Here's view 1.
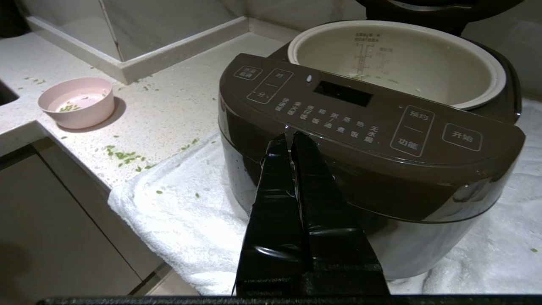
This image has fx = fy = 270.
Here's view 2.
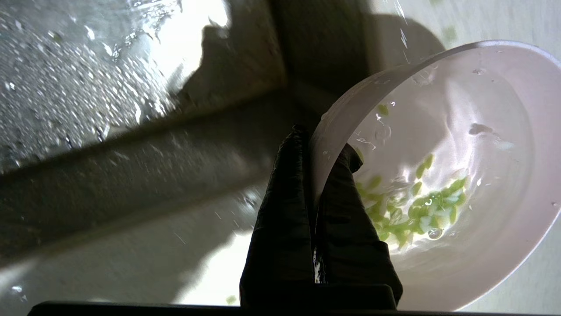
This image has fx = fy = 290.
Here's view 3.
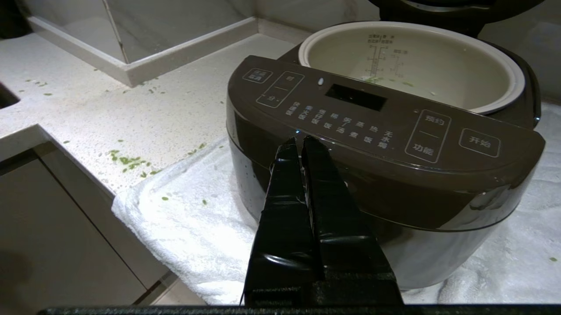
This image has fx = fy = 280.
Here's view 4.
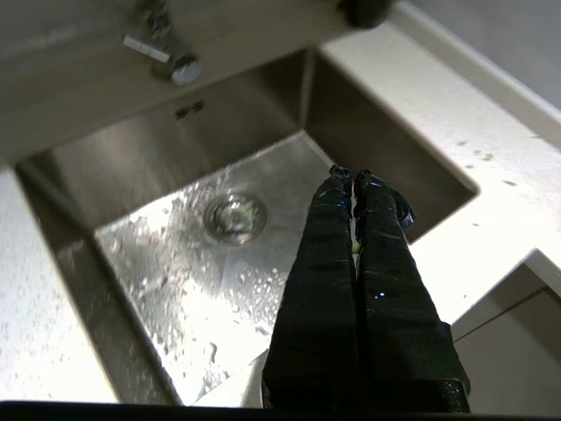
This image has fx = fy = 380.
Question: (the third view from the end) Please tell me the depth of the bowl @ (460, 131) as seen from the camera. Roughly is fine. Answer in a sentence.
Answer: The bowl @ (460, 131) lies at roughly 6 inches from the camera.

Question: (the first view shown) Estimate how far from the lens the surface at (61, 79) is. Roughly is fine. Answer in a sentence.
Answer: From the lens, the surface at (61, 79) is about 24 inches away.

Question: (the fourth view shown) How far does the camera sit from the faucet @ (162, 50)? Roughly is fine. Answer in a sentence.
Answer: The faucet @ (162, 50) appears at a camera distance of 21 inches.

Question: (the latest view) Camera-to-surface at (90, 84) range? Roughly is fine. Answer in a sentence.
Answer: Looking through the camera, the surface at (90, 84) is about 24 inches away.

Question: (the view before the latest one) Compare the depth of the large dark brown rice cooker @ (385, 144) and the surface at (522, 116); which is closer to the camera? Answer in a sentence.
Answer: Between the large dark brown rice cooker @ (385, 144) and the surface at (522, 116), the one closer to the camera is the large dark brown rice cooker @ (385, 144).

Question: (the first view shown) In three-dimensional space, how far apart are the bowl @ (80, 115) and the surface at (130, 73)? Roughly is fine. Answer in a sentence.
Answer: The bowl @ (80, 115) and the surface at (130, 73) are 7 inches apart.

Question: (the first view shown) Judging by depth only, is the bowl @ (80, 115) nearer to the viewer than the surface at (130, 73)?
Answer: yes

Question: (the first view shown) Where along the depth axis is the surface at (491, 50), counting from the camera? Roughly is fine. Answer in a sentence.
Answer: The depth of the surface at (491, 50) is 13 inches.

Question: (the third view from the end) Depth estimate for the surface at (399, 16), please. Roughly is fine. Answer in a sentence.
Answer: The surface at (399, 16) sits 7 inches from the camera.

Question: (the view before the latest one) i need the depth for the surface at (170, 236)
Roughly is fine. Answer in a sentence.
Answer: From the lens, the surface at (170, 236) is about 13 inches away.

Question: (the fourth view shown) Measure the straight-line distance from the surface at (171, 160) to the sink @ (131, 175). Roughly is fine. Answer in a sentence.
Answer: The actual distance between the surface at (171, 160) and the sink @ (131, 175) is close to 3 inches.

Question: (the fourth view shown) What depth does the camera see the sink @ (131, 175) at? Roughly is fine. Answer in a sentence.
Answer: From the lens, the sink @ (131, 175) is about 26 inches away.

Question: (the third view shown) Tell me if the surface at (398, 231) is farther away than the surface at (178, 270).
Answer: no

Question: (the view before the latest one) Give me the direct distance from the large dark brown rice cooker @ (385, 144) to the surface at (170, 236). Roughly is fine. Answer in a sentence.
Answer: Measured point to point, the large dark brown rice cooker @ (385, 144) and the surface at (170, 236) are 11 inches apart.

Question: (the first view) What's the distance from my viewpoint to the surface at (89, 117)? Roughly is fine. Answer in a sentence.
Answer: In camera coordinates, the surface at (89, 117) has a depth of 19 inches.

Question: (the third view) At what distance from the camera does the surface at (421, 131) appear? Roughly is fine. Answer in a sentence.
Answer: By my estimate, the surface at (421, 131) is 7 inches from the camera.

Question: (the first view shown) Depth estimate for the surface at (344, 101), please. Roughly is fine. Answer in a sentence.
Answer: Seen from the camera, the surface at (344, 101) lies at a depth of 8 inches.

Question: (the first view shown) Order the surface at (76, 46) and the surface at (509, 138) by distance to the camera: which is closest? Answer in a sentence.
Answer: The nearer to the camera, of the surface at (76, 46) and the surface at (509, 138), is the surface at (509, 138).

